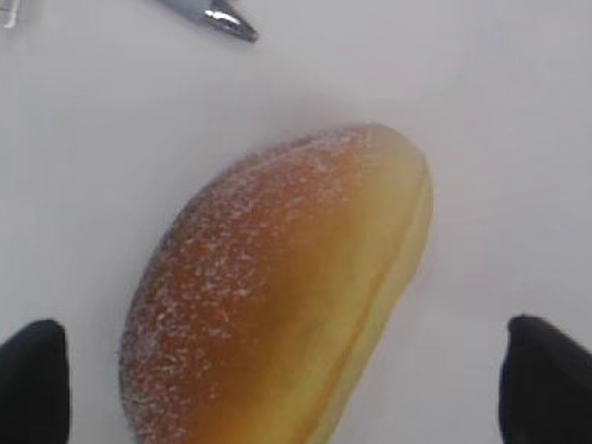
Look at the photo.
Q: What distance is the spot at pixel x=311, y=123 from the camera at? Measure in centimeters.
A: I'd say 22.0cm.
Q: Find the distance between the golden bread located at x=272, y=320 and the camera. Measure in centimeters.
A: Somewhere near 17.0cm.
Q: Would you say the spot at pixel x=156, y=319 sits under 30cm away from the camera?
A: Yes.
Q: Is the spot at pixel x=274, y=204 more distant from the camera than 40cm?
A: No.
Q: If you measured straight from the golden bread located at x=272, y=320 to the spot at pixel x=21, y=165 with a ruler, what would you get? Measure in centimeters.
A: The distance is about 10.2cm.
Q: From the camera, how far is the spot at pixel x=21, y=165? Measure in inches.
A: Somewhere near 8.8in.
